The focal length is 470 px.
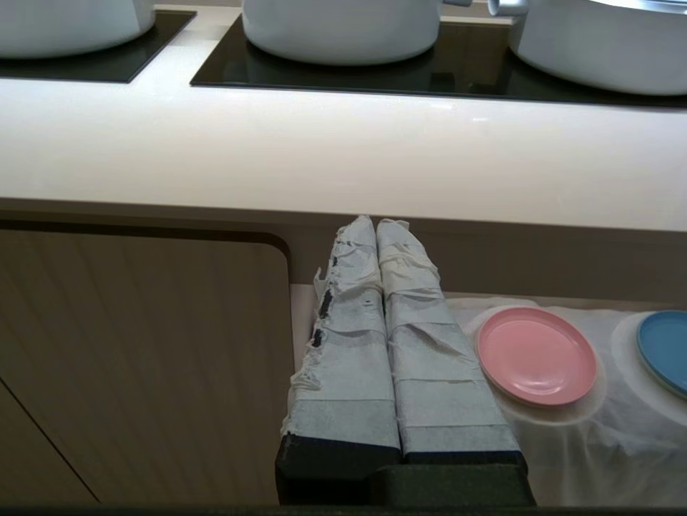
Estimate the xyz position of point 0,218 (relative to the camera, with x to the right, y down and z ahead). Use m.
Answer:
(-0.342, -0.039, 0.456)

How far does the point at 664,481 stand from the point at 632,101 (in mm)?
617

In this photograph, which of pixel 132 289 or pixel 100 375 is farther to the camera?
pixel 100 375

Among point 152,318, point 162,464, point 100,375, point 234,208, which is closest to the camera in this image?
point 234,208

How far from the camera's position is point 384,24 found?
2.112ft

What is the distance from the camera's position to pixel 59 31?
646 millimetres

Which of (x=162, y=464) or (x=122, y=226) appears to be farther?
(x=162, y=464)

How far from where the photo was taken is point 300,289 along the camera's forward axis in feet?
1.707

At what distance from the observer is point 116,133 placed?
20.59 inches

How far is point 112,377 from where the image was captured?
23.74 inches

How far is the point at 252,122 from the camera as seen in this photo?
1.820ft

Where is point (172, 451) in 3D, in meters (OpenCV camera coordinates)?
(-0.272, 0.308, 0.732)

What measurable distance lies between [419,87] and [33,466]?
899mm

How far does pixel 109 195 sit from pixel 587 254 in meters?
0.456

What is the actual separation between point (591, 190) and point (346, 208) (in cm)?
25.0

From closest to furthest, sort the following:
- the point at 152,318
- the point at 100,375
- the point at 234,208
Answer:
the point at 234,208 → the point at 152,318 → the point at 100,375

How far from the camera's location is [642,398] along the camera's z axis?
2.533 ft

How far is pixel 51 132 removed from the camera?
0.521 m

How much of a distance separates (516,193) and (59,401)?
2.177ft

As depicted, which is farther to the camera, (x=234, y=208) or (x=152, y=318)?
(x=152, y=318)

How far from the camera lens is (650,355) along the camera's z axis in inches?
32.00

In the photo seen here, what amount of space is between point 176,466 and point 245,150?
561mm

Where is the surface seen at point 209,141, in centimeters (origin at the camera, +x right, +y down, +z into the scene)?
(-14.9, -12.9, 51.6)
